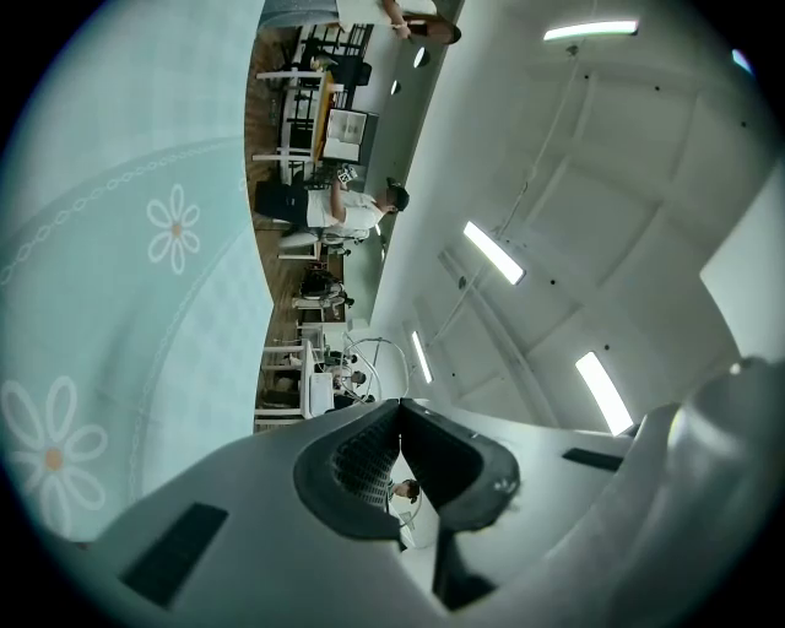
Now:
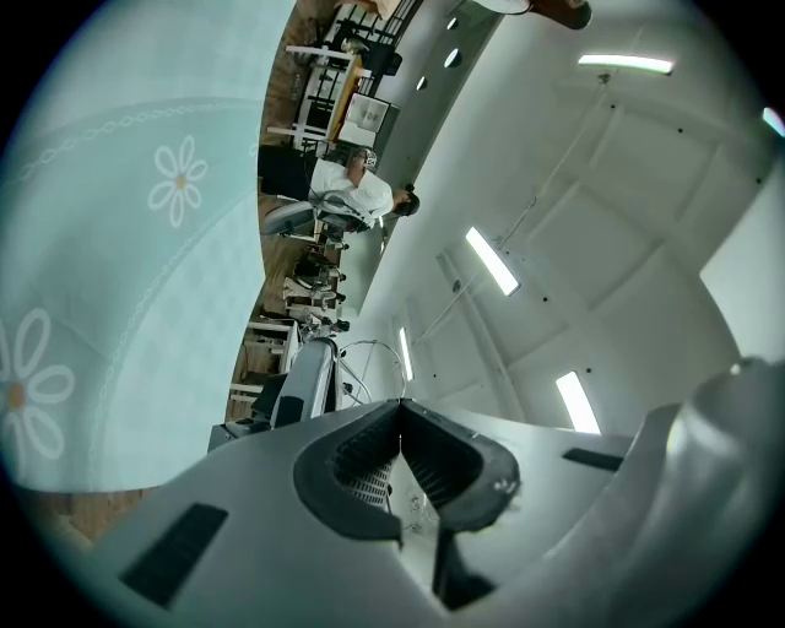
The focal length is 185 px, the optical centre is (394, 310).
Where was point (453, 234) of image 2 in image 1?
[451, 231]
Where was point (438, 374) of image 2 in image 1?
[457, 372]
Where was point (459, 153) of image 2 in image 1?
[443, 151]
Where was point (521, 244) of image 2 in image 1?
[520, 231]
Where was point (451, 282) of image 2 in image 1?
[457, 279]
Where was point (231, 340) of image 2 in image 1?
[249, 369]
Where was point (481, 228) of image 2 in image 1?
[478, 221]
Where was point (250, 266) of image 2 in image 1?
[257, 296]
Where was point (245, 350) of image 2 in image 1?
[264, 375]
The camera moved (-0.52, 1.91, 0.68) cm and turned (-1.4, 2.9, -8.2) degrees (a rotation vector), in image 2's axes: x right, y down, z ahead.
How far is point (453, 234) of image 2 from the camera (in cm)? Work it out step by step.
Same point in image 1: (451, 231)
Lens distortion: small
Without the rotation = (451, 231) rotated by (1.4, -2.9, 8.2) degrees = (452, 235)
Parallax in x = 452 − 453 = -1 px, too small to triangulate
Estimated depth ≈ 385.2 cm
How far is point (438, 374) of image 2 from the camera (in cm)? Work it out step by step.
Same point in image 1: (457, 372)
Lens distortion: small
Without the rotation = (457, 372) rotated by (1.4, -2.9, 8.2) degrees = (437, 374)
Parallax in x = 437 − 438 = -1 px, too small to triangulate
Estimated depth ≈ 391.2 cm
